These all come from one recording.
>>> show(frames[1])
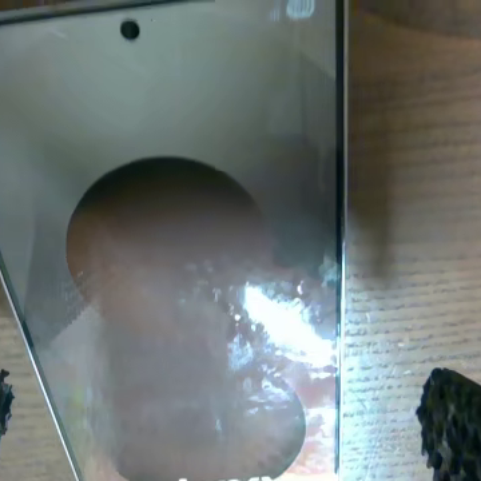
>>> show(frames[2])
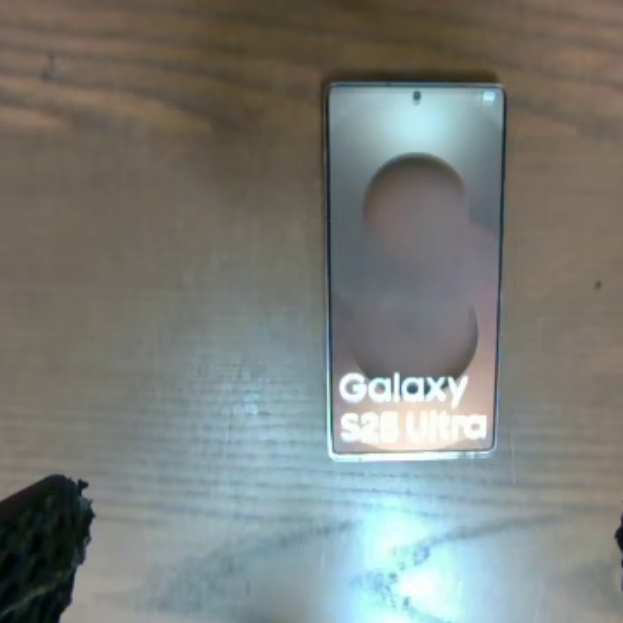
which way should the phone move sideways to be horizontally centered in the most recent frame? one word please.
left

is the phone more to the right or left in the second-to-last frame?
left

